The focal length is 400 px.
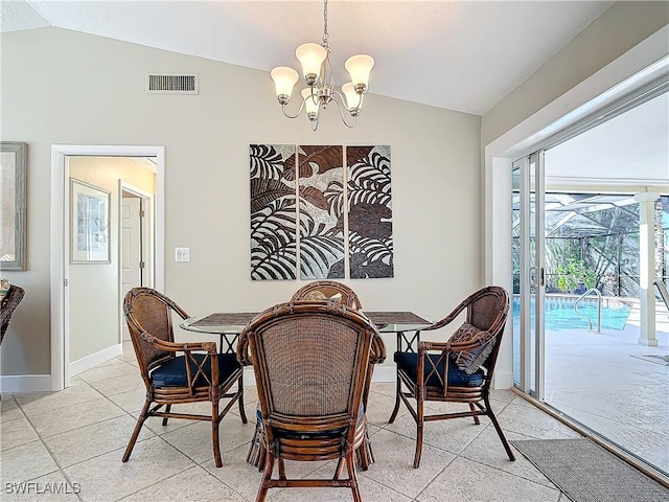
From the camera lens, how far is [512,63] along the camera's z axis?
9.24ft

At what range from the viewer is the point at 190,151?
11.7 ft

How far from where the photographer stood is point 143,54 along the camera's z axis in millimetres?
3512

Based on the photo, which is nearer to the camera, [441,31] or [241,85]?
[441,31]

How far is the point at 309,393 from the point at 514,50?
2.55 m

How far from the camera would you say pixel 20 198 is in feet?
11.1

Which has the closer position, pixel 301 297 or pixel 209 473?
pixel 209 473

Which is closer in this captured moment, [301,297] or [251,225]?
[301,297]

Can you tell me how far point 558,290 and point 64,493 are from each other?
370 cm

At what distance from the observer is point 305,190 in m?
3.62

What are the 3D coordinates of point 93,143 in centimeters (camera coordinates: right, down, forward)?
(-209, -93, 348)

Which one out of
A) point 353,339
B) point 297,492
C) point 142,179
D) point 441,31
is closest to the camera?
point 353,339

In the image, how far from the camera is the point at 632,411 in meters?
2.93

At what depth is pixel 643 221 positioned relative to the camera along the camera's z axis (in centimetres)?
298

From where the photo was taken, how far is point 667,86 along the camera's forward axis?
77.7 inches

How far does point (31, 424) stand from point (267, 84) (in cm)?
316

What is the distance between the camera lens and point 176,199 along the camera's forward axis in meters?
3.54

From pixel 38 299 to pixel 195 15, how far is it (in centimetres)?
268

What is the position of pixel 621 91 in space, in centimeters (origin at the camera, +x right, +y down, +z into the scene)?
(150, -84, 211)

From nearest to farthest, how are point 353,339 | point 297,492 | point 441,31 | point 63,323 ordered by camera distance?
1. point 353,339
2. point 297,492
3. point 441,31
4. point 63,323

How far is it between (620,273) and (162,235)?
387cm

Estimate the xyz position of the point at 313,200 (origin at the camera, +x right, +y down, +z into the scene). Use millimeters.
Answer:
(-193, -457, 3621)

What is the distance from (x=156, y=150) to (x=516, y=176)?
3155 millimetres
